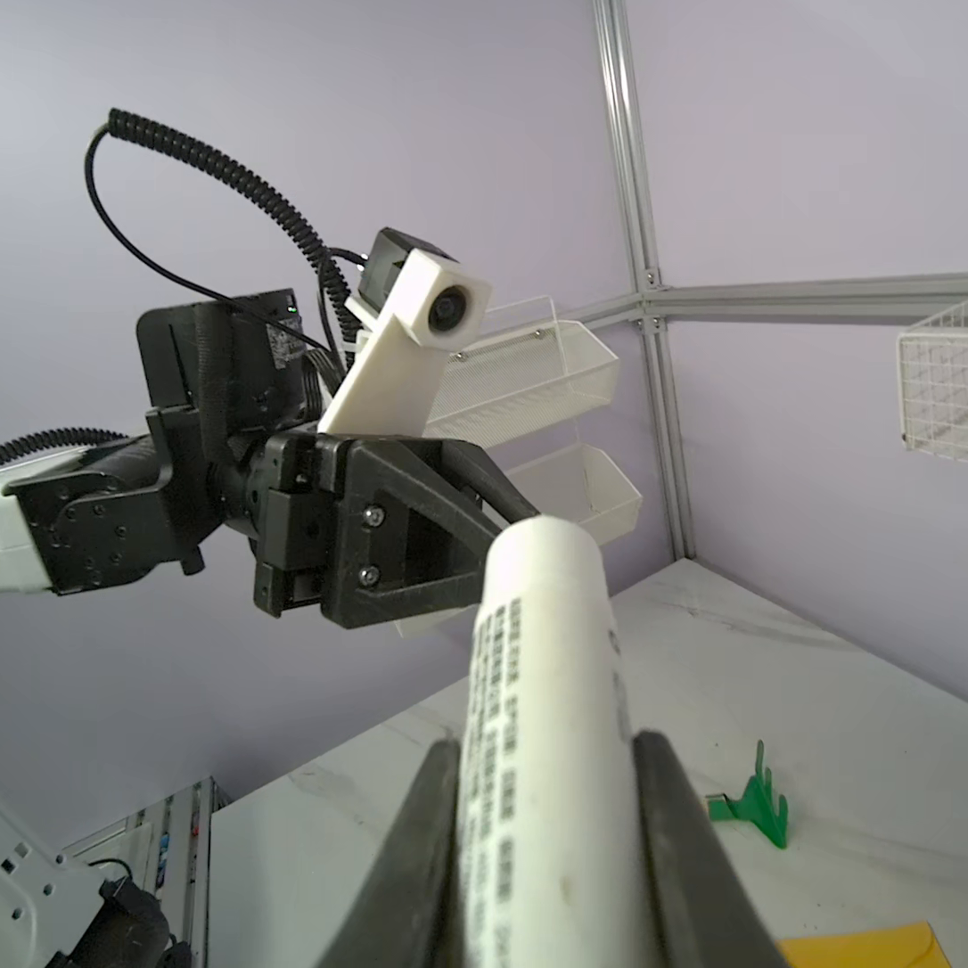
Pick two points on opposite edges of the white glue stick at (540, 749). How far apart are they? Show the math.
True size ≈ 2.1 cm
Endpoints: (461, 756), (629, 742)
Size in the image = √((629 − 461)² + (756 − 742)²) = 169 px
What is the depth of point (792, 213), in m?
0.66
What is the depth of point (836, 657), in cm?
70.2
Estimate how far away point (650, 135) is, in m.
0.83
